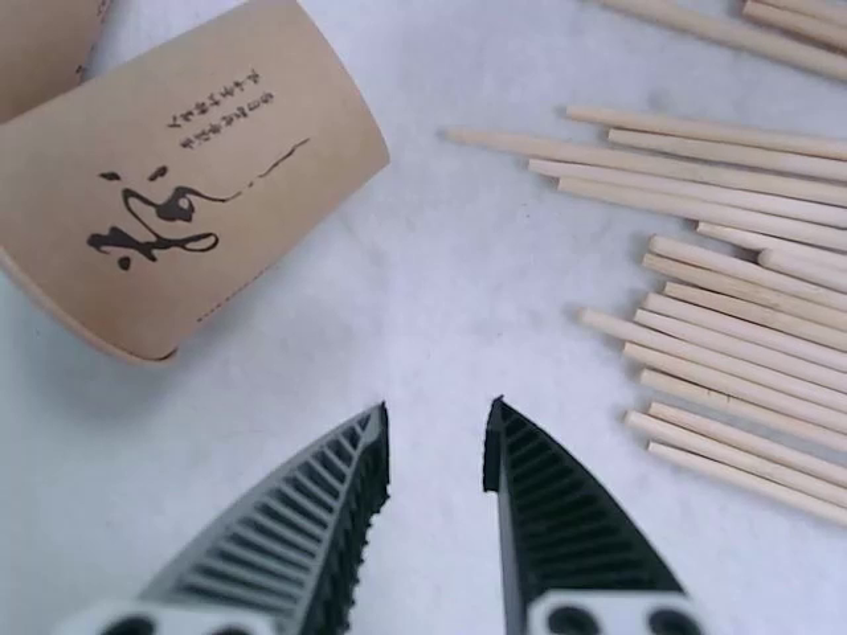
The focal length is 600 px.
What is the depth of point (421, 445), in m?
0.187
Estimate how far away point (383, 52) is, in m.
0.188
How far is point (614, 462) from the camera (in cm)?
17.9
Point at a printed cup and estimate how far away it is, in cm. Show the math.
Location: (187, 225)
Edge pixels: (29, 288), (320, 35)
Span in the image = √((320 - 29)² + (288 - 35)²) = 386 px
True span ≈ 8.5 cm
Distance from the camera = focal length · true span / span in the image = 600 · 8.5 / 386 = 13.2 cm
